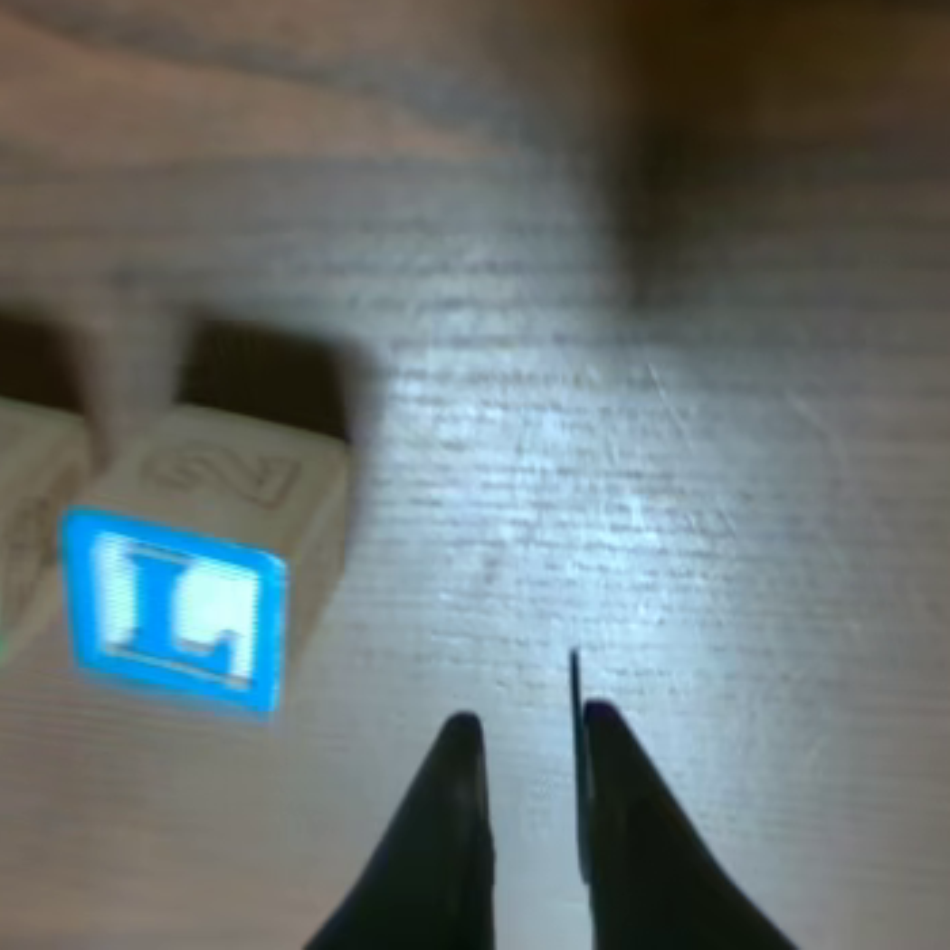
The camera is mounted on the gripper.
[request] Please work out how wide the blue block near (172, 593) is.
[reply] 3.1 centimeters
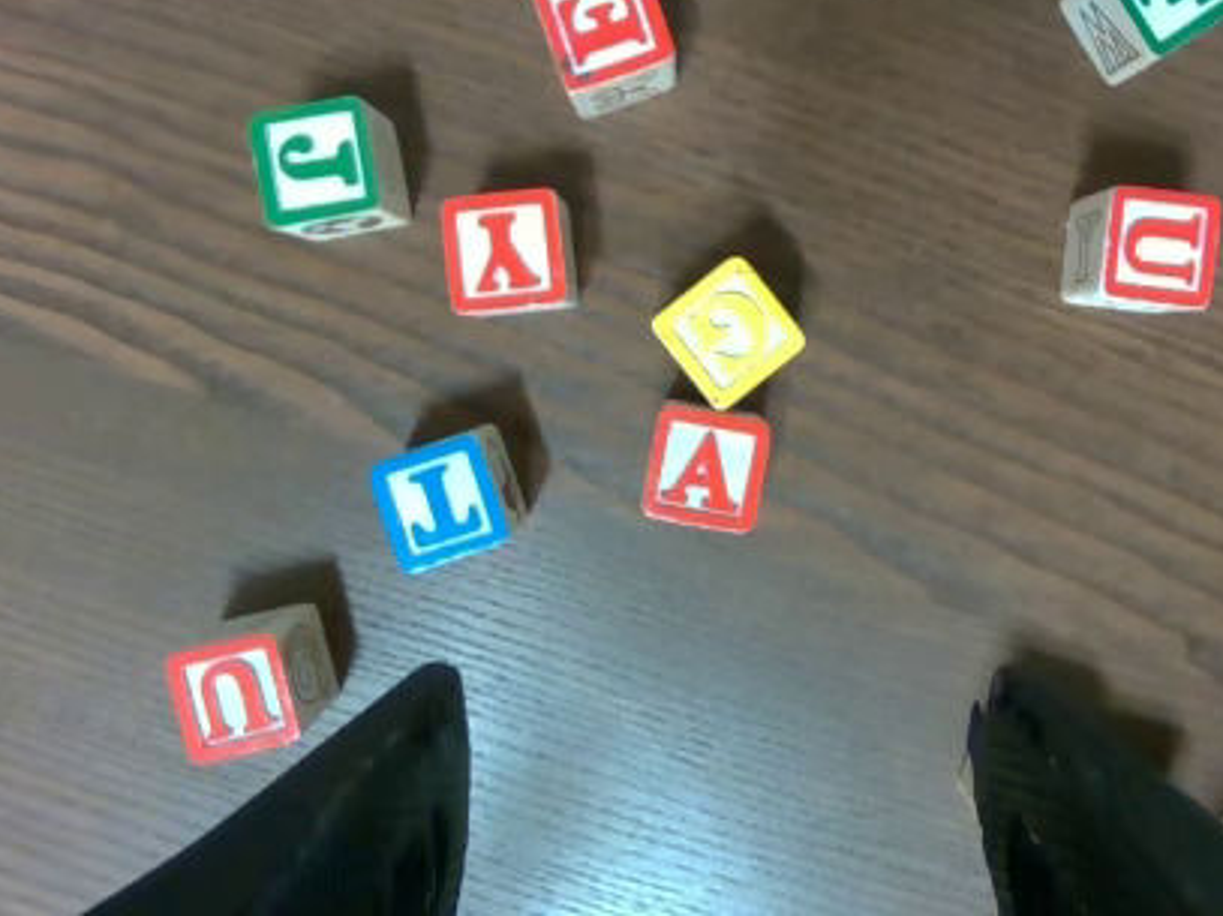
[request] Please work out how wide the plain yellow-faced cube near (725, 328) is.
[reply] 3.0 centimeters
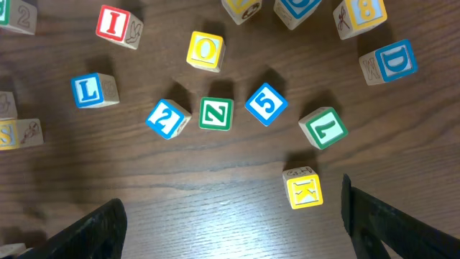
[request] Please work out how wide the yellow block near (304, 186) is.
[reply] 3.1 centimeters
